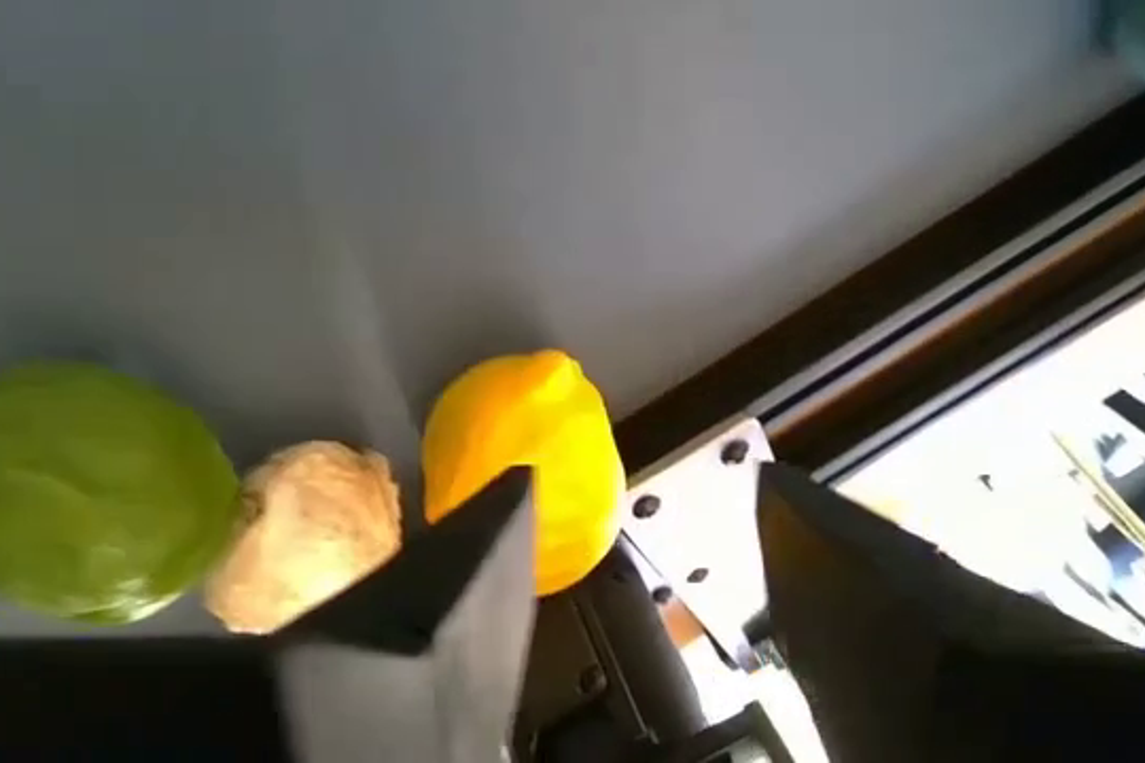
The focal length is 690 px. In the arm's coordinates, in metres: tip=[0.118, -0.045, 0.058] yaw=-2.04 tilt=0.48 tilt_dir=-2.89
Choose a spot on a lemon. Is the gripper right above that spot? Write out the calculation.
Lemon: pixel (520, 412)
Where the gripper would land: (527, 271)
Offset right in the image: about -0.011 m
Offset up in the image: about -0.014 m
Image right, in the arm's axes = (cos(yaw), sin(yaw)) = (cos(-2.04), sin(-2.04)) = (-0.452, -0.892)
Image up, in the arm's axes = (-sin(yaw), cos(yaw)) = (0.892, -0.452)
Move = offset right * image right + offset up * image up = -0.011 * (-0.452, -0.892) + (-0.014) * (0.892, -0.452) = (-0.008, 0.016) m
Goal = tip + move = (0.118, -0.045) + (-0.008, 0.016) = (0.110, -0.029) m
Distance to move = sqrt((-0.008)^2 + 0.016^2) = 0.018 m
Lined up (within 0.02 m)? 0.018 < 0.02, so yes
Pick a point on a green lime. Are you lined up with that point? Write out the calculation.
Green lime: pixel (71, 486)
Where the gripper would land: (527, 271)
Offset right in the image: about -0.091 m
Offset up in the image: about -0.005 m
Image right, in the arm's axes = (cos(yaw), sin(yaw)) = (cos(-2.04), sin(-2.04)) = (-0.452, -0.892)
Image up, in the arm's axes = (-sin(yaw), cos(yaw)) = (0.892, -0.452)
Move = offset right * image right + offset up * image up = -0.091 * (-0.452, -0.892) + (-0.005) * (0.892, -0.452) = (0.037, 0.083) m
Goal = tip + move = (0.118, -0.045) + (0.037, 0.083) = (0.155, 0.038) m
Distance to move = sqrt(0.037^2 + 0.083^2) = 0.091 m
Lined up (within 0.02 m)? 0.091 >= 0.02, so no
